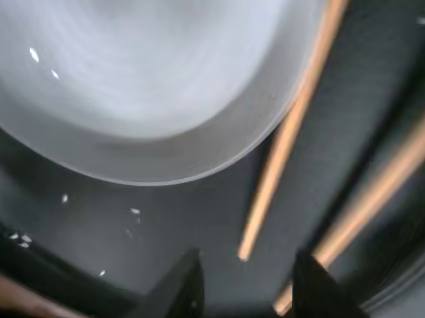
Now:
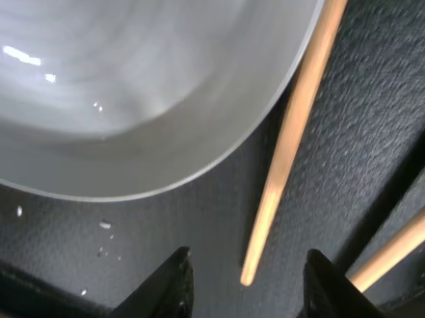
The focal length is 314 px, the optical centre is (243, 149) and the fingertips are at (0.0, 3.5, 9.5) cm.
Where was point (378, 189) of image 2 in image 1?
[338, 182]
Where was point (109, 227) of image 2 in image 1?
[138, 213]
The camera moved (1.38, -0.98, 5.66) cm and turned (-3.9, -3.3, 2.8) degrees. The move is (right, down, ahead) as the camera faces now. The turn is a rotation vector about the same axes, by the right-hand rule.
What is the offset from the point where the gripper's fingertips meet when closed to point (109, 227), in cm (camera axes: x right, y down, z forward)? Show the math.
Match in image 1: (138, 213)
Lens distortion: small
Corrected for the turn = (138, 213) rotated by (3.9, 3.3, -2.8) degrees = (161, 195)
Disparity in x = 161 − 109 = 52 px
Pixels from centre = 161 − 243 = -82 px
Depth = (focal length × move right − pixels from centre × move ahead) ÷ disparity = (314 × 1.38 − (-82) × 5.66) ÷ 52 = (433.32 − (-464.12)) ÷ 52 = 897.44 ÷ 52 = 17.3 cm
Right of the camera = (x − centre x) × depth ÷ focal length = (109 − 243) × 17.3 ÷ 314 = -7.4 cm
Down from the camera = (y − centre y) × depth ÷ focal length = (227 − 149) × 17.3 ÷ 314 = 4.3 cm
From the fingertips = (right, down, depth) − fingertips = (-7.4, 4.3, 17.3) − (0.0, 3.5, 9.5) = (-7.4, 0.8, 7.8) cm
Would the fingertips close on that exact spot? no
